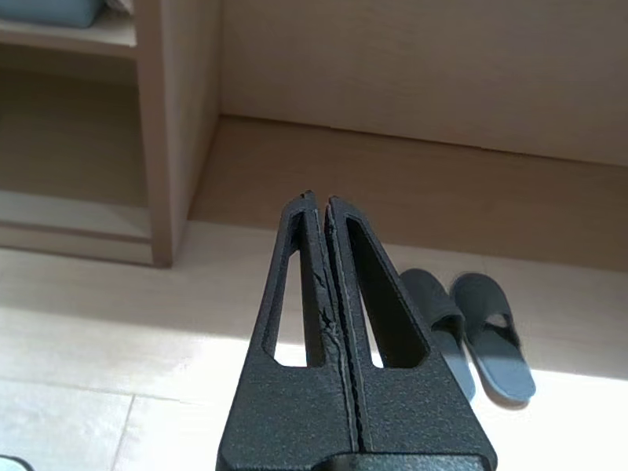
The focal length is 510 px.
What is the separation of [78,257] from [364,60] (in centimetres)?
76.8

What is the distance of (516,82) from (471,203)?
1.030 feet

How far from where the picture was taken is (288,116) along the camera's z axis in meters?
1.296

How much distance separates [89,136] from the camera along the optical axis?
104.1 cm

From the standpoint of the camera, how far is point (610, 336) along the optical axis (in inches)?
38.18

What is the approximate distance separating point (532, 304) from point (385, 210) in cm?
34.9

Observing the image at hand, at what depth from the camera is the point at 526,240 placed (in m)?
1.121

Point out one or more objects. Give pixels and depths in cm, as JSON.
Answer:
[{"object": "slippers", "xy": [493, 348], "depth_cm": 88.3}]

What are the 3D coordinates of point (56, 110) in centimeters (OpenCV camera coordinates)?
(-57.8, -28.1, 108.4)

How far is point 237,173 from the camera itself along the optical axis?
1.135 meters

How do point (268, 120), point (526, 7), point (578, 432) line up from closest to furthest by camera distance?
point (578, 432) → point (526, 7) → point (268, 120)

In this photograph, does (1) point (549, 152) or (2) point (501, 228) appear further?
(1) point (549, 152)

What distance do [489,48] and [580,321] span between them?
0.622 metres

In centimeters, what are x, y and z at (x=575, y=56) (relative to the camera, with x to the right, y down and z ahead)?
(58.9, -40.7, 116.9)

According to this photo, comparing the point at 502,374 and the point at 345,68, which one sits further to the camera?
the point at 345,68

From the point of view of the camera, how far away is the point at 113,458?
67.9cm

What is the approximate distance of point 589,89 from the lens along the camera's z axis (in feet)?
4.009

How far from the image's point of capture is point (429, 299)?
900mm
